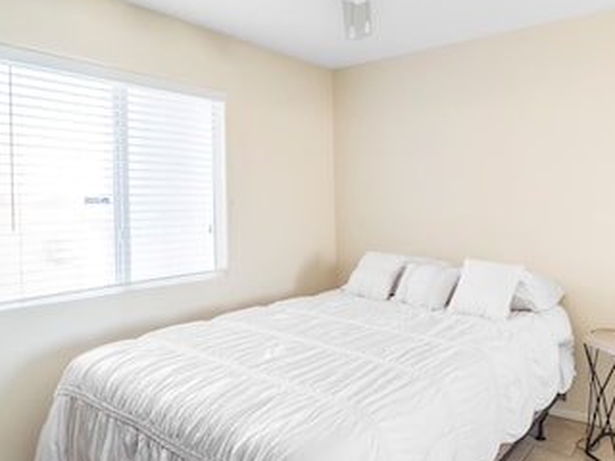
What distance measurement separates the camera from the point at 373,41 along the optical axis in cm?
322

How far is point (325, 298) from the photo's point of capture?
3.20 m

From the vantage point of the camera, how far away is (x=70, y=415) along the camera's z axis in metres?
2.24

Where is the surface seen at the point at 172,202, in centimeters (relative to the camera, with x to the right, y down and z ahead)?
(-78, -19, 321)

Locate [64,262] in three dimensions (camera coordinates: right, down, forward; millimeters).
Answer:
(-1176, 150, 2804)

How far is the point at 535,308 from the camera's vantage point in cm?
240

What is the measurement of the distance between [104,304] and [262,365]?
1.26 meters

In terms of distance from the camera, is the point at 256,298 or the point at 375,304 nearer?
the point at 375,304

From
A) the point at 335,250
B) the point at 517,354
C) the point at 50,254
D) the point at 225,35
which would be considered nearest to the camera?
the point at 517,354

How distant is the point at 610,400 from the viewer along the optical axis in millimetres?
2412

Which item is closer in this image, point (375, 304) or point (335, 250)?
point (375, 304)

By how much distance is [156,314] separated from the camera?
10.1ft

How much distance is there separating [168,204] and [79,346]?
0.90m

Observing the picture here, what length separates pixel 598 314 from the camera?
2449 mm

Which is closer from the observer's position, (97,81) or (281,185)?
(97,81)

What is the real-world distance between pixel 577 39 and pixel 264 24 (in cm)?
198

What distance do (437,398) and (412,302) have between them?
129cm

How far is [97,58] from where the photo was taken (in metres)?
2.79

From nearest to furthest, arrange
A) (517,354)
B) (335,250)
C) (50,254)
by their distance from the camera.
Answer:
(517,354) → (50,254) → (335,250)

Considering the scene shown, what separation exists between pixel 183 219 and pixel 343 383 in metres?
1.86

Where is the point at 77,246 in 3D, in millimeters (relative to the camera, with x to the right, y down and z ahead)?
(-1135, 73, 2845)

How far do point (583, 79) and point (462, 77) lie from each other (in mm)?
865

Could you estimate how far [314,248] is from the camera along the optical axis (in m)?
3.92
